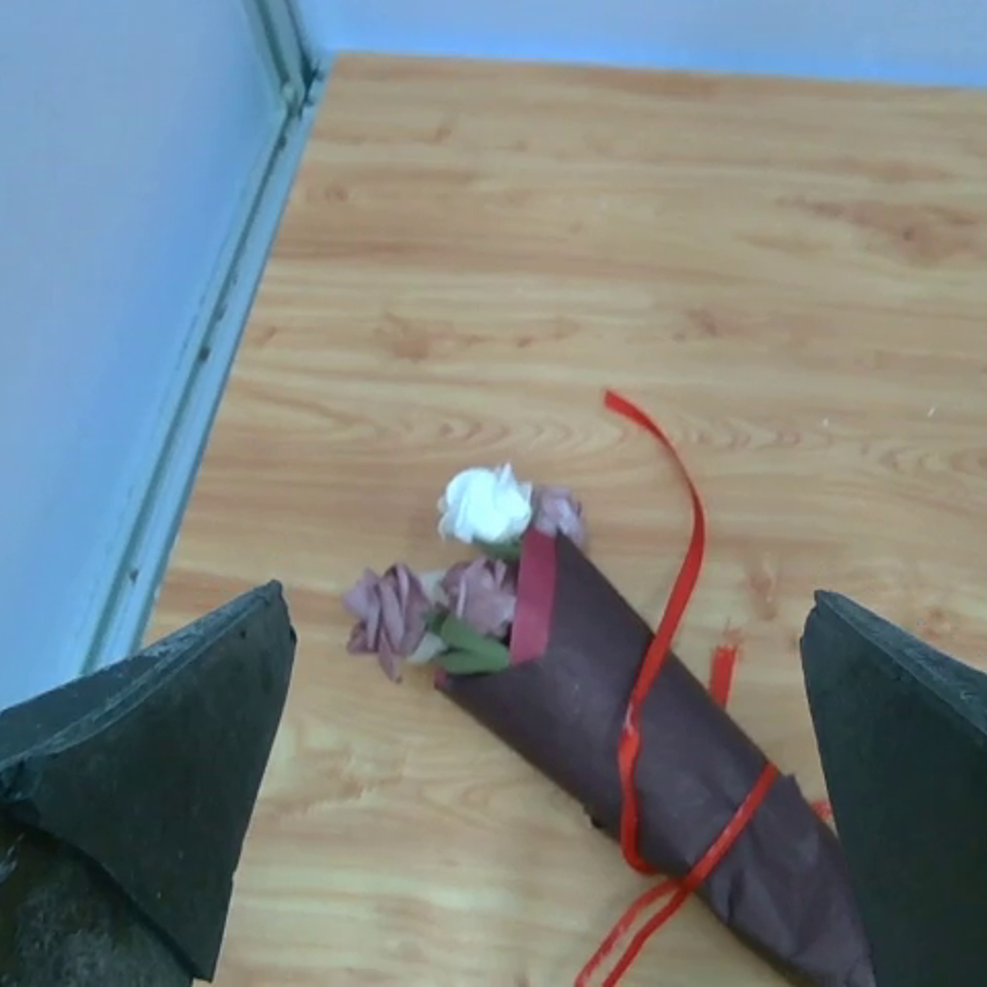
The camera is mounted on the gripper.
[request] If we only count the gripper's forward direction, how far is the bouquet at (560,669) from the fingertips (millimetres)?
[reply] 110 millimetres.
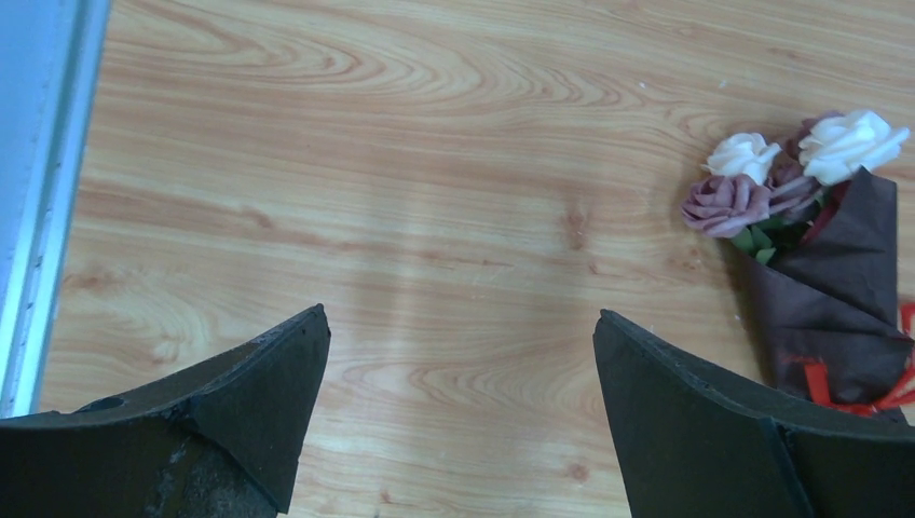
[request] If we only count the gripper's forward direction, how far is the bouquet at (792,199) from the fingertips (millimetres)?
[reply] 143 millimetres.
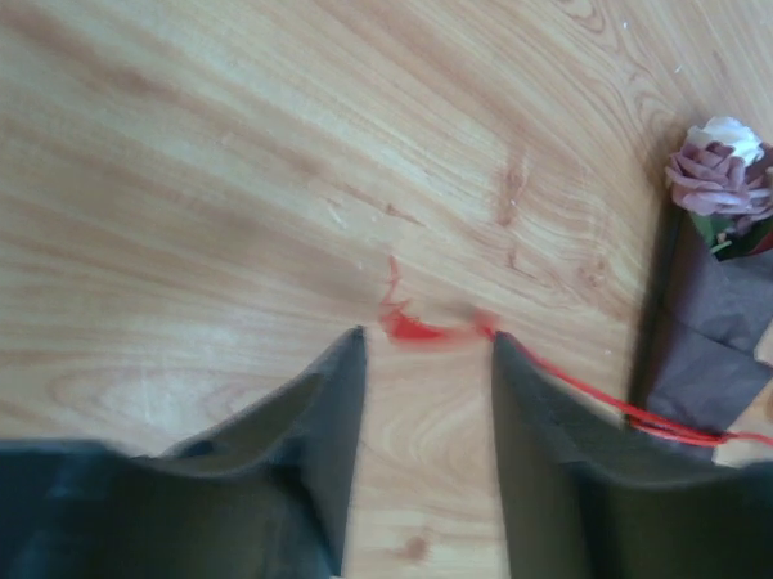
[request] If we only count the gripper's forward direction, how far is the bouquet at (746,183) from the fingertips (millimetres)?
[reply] 161 millimetres.
